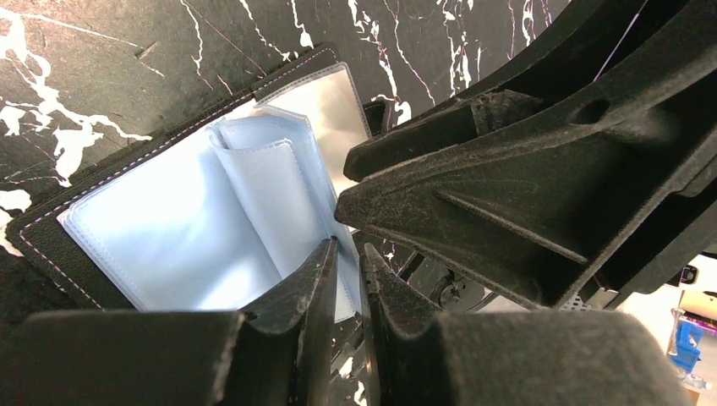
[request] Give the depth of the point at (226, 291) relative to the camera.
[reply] 0.169 meters
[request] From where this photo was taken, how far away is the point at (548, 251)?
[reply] 0.122 meters
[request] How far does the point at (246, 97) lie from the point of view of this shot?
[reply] 0.161 meters
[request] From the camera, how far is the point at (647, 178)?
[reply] 0.094 meters
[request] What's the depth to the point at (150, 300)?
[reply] 0.144 meters
